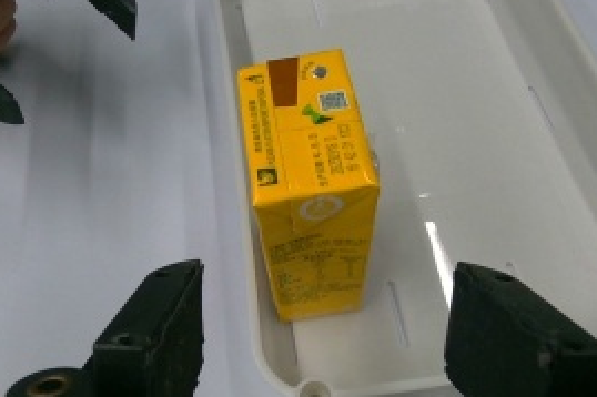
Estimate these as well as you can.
Does a 70 millimeters opening suffice to grasp the yellow drink carton across its width?
Options: No | Yes
Yes
Let me know the depth of the yellow drink carton.
Options: 50 millimeters | 89 millimeters | 156 millimeters | 275 millimeters
156 millimeters
